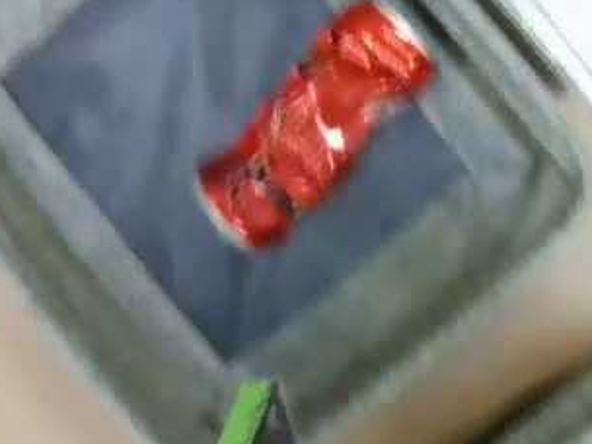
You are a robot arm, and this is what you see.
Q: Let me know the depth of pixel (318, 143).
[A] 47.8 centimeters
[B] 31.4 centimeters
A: [B] 31.4 centimeters
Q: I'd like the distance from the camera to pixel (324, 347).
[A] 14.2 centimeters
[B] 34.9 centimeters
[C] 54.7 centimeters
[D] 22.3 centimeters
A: [B] 34.9 centimeters
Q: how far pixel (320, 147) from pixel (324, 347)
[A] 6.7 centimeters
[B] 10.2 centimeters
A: [B] 10.2 centimeters
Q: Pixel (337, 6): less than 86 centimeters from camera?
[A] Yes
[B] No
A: [A] Yes
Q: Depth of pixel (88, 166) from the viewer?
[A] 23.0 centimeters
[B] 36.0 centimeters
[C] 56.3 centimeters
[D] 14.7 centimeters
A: [B] 36.0 centimeters
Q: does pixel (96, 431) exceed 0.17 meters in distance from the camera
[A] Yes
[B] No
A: [A] Yes
